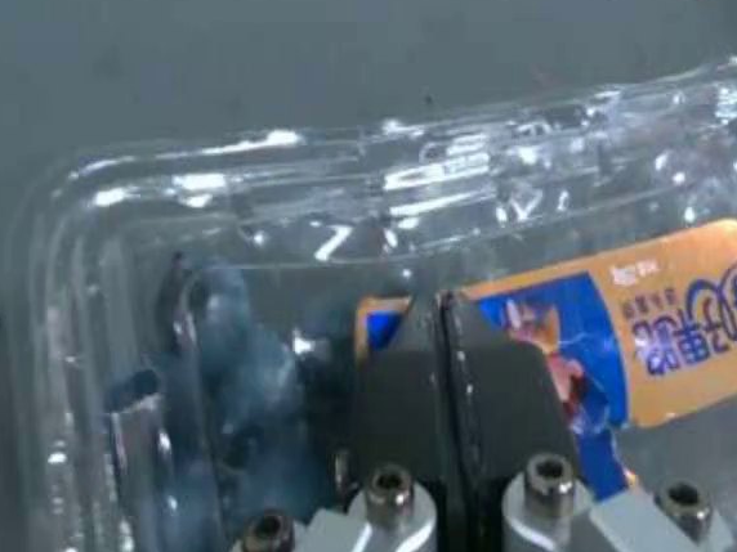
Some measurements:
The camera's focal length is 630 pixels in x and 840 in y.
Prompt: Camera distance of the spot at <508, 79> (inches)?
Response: The camera is 9.1 in from the spot at <508, 79>.

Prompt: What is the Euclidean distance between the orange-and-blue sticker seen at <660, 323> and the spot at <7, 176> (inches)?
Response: Just about 7.0 in.

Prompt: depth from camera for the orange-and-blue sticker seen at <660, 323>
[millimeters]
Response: Somewhere near 165 mm.

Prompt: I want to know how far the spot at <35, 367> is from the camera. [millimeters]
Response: 146 mm from the camera.

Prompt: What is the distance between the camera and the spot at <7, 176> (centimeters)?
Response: Roughly 16.9 cm from the viewpoint.

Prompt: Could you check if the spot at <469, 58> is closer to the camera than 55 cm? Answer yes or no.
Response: Yes.

